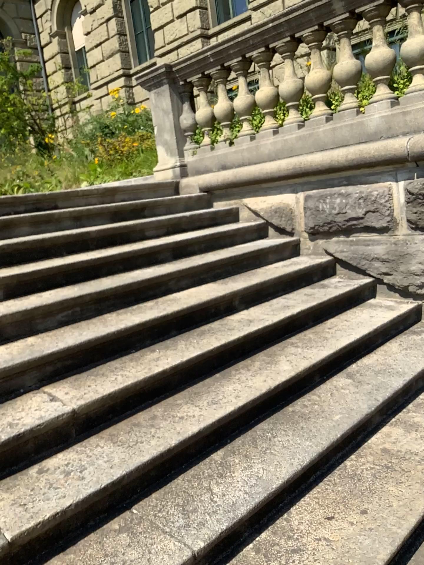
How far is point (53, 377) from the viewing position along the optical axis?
209 centimetres

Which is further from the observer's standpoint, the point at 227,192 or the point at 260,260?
the point at 227,192

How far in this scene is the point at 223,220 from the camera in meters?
3.98

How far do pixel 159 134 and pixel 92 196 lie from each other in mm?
1441

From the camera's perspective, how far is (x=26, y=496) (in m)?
1.48

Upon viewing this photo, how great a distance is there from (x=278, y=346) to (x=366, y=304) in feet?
2.81

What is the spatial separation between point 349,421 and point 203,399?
64cm

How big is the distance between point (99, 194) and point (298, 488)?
284cm

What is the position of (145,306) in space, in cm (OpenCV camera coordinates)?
(-36, 17, 263)

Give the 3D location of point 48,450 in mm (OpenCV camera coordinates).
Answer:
(-603, 646, 1761)

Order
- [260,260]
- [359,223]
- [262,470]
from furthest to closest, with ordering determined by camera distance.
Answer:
1. [260,260]
2. [359,223]
3. [262,470]

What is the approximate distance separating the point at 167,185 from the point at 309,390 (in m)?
2.47

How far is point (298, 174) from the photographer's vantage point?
3.57m

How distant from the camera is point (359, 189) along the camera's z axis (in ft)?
10.6

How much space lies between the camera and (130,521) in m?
1.56

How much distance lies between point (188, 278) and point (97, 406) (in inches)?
53.8

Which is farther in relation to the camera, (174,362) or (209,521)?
(174,362)

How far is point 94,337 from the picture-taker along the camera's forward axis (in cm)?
227

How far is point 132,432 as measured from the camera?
184 centimetres

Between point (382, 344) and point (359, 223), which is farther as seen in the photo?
point (359, 223)

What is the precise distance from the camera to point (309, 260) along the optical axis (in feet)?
10.7

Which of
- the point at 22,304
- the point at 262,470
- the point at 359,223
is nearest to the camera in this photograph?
the point at 262,470

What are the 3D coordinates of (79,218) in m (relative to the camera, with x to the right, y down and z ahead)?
(-0.98, -0.43, 3.52)
